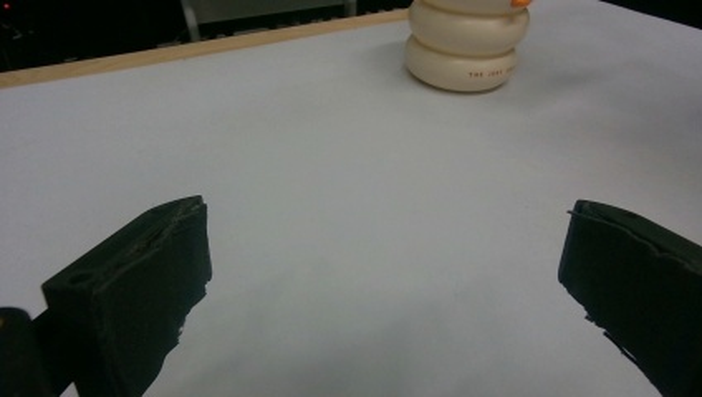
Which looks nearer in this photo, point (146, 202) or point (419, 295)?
point (419, 295)

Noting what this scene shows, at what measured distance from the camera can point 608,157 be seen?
256mm

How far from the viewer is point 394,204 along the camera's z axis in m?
0.217

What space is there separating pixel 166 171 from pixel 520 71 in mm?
334

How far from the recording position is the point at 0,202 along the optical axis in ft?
0.687

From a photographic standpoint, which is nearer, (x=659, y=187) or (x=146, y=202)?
(x=146, y=202)

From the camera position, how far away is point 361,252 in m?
0.190

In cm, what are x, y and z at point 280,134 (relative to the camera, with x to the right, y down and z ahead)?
(-5.2, -4.8, 26.7)

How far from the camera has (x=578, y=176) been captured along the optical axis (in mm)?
241

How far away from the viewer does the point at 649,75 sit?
14.15 inches

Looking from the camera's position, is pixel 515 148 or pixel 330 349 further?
pixel 515 148

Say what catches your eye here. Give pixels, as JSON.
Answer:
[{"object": "cream ring holder", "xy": [464, 50]}]

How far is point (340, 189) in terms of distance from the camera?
0.740 ft

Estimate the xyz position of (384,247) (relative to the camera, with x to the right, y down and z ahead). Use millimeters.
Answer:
(18, 26, 193)

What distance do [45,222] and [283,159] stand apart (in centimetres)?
14.0

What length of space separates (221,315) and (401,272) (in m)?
0.088

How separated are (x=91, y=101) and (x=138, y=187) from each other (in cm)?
13.4

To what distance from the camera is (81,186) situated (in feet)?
0.729
